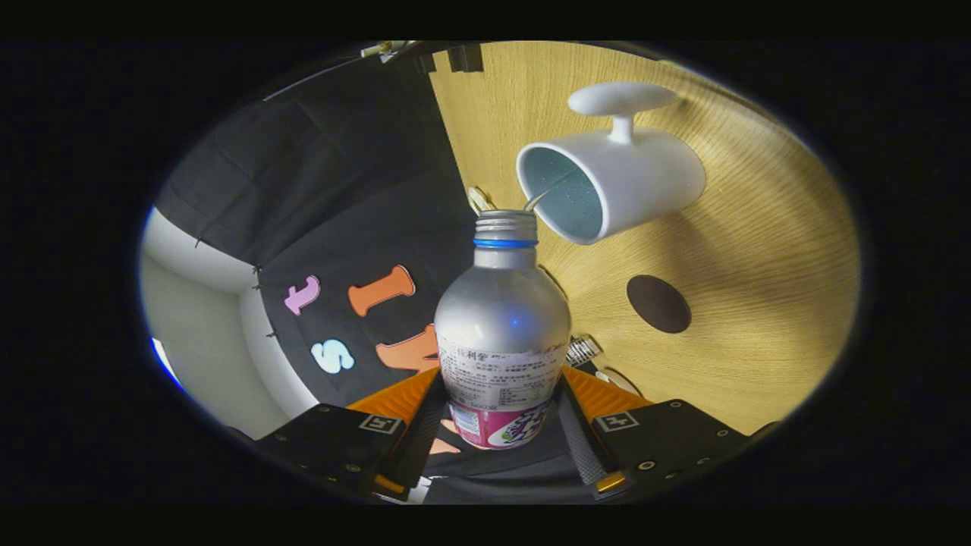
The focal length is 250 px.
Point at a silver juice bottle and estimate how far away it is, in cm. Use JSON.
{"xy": [504, 312], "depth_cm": 9.0}
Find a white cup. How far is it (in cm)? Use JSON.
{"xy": [628, 169], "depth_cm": 7.5}
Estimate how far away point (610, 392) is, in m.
0.09
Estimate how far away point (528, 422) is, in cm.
11.0
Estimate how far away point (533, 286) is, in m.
0.10
